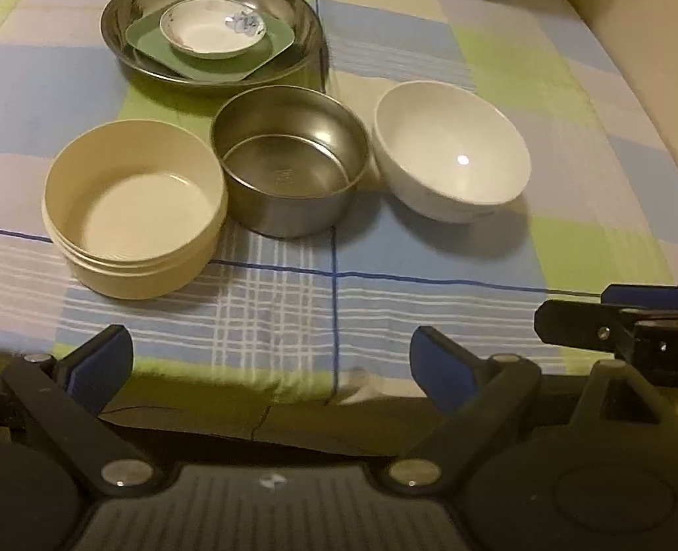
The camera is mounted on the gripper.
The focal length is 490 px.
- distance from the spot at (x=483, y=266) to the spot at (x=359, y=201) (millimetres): 108
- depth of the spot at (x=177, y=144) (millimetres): 313
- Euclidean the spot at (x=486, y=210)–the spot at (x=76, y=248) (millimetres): 258
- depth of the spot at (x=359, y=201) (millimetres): 372
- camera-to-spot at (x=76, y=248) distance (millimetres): 244
